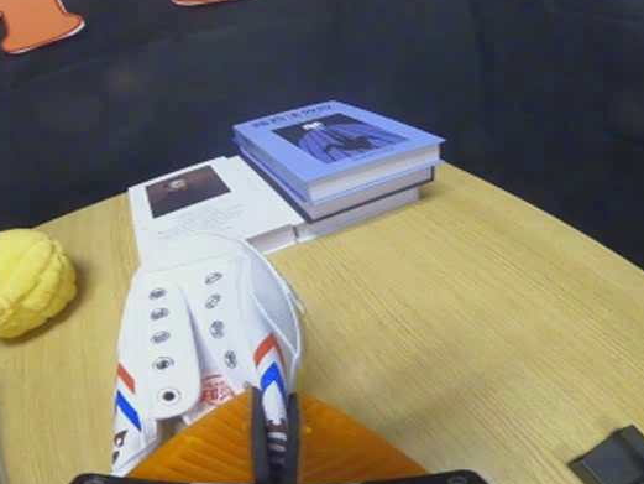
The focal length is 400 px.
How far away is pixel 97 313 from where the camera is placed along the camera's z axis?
0.38 m

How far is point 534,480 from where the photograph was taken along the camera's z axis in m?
0.19

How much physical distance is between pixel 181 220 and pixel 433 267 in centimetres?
29.3

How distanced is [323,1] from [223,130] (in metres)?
0.36

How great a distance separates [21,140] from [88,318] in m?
0.46

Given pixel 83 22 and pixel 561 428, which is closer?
pixel 561 428

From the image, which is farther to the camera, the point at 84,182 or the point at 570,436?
the point at 84,182

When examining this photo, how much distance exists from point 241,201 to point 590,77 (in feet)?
2.24

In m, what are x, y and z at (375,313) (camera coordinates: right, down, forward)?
(0.046, 0.069, 0.337)

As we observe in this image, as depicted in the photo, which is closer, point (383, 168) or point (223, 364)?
point (223, 364)

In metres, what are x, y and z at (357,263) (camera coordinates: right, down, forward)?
(0.036, 0.024, 0.398)

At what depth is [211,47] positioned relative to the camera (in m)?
0.63

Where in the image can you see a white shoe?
(198, 333)

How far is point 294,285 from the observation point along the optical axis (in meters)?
0.38

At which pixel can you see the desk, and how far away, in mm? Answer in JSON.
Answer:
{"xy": [490, 315], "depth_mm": 317}

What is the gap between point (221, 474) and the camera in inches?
3.13

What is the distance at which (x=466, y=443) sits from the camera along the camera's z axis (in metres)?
0.22

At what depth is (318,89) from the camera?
2.538 feet

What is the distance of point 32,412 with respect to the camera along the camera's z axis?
26.6 centimetres
